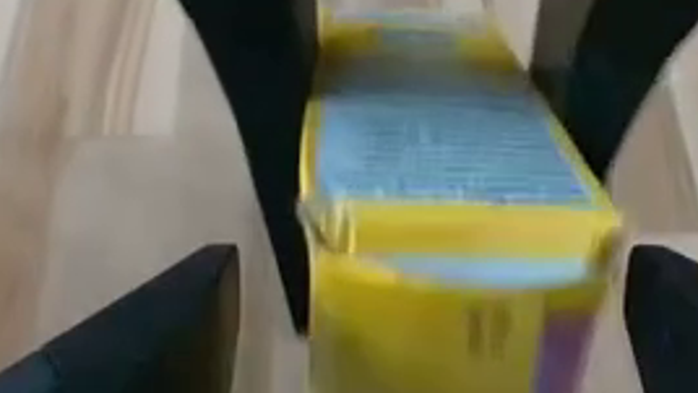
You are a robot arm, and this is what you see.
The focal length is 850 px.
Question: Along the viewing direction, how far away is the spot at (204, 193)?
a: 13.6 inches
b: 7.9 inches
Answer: a

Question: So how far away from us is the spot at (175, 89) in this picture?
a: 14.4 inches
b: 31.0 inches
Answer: a

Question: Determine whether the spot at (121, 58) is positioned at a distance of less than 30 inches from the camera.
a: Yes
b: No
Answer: a

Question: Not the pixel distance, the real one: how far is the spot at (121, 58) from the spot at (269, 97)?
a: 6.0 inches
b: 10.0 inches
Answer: b

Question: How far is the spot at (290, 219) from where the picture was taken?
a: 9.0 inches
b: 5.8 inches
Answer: b

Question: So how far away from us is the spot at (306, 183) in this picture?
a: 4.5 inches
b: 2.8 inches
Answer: a

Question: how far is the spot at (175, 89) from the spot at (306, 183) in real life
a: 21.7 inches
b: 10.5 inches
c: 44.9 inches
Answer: b

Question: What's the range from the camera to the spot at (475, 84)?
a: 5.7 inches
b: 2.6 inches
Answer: a

